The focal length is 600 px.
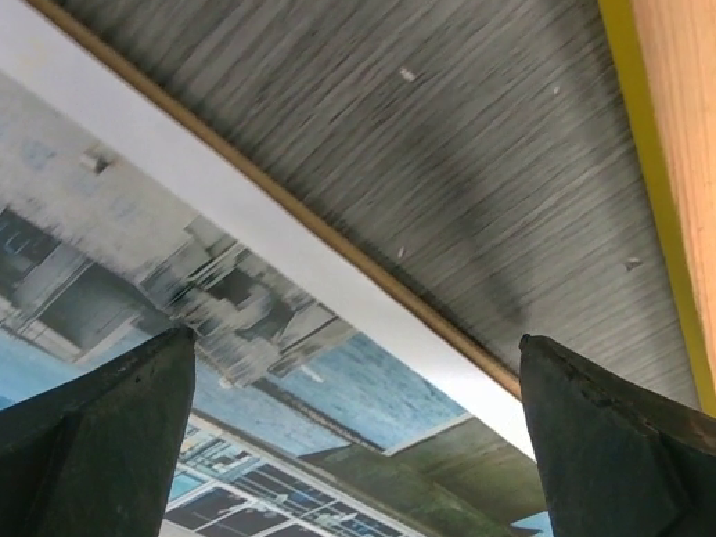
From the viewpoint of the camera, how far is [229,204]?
0.406ft

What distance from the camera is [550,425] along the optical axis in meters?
0.12

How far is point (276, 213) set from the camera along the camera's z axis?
0.12 m

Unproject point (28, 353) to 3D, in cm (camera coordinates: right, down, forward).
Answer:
(-8.6, 2.2, 15.7)

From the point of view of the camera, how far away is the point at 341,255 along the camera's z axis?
5.25 inches

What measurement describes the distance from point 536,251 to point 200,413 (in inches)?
4.17

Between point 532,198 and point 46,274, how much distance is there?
110 millimetres

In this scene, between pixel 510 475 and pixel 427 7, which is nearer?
pixel 427 7

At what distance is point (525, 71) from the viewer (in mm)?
107

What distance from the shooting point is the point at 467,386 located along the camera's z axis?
0.16 m

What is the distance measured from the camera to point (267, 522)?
0.729 feet

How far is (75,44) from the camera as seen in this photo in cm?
10.2

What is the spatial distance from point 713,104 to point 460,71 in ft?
0.15

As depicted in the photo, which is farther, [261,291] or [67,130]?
[261,291]

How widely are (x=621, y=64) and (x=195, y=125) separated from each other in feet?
0.26

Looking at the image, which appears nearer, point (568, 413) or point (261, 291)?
point (568, 413)

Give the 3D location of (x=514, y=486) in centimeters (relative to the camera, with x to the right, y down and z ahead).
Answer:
(5.3, 7.4, 20.2)

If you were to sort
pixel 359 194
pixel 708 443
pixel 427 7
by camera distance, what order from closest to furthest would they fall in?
1. pixel 708 443
2. pixel 427 7
3. pixel 359 194

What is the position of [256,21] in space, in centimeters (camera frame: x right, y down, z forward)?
(-1.7, -4.2, 10.2)

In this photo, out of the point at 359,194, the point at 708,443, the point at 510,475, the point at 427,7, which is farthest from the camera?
the point at 510,475

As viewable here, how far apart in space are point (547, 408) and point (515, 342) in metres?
0.03

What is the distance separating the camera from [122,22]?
10.2 cm
